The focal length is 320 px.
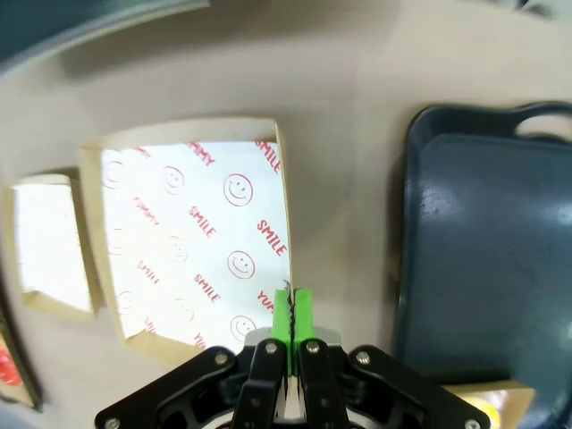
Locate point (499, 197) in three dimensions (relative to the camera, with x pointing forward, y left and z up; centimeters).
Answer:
(22.0, -16.8, 1.9)

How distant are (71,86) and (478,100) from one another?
36.6cm

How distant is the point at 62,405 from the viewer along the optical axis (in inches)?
14.09

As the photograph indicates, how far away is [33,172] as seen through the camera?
277 mm

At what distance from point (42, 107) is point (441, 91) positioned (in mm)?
381

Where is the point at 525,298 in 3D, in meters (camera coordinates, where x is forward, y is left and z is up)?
(0.233, -0.217, -0.070)

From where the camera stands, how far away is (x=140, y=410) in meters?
0.071

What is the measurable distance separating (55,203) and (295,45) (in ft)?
0.899

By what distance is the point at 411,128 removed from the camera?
0.646 ft

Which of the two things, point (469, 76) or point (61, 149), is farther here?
point (61, 149)

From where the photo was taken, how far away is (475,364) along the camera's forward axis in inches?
9.94

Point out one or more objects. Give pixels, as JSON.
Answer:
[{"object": "empty paper-lined box", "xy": [191, 260]}]

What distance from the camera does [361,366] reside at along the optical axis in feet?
0.307

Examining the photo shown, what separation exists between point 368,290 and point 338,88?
0.161m

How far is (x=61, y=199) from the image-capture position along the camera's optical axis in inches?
10.69

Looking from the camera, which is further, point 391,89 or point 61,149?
point 61,149

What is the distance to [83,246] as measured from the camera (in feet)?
0.866

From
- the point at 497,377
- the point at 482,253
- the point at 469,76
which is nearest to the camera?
the point at 469,76
